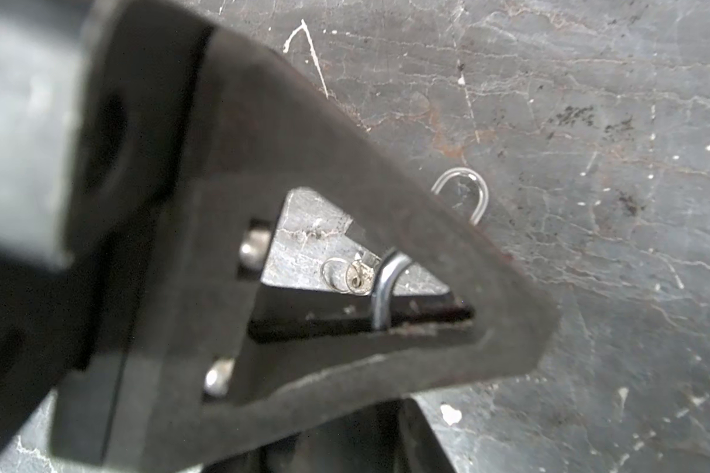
Query: how far is the hand from the black padlock at pixel column 324, row 452 at the finger tips
Result: approx. 16 mm
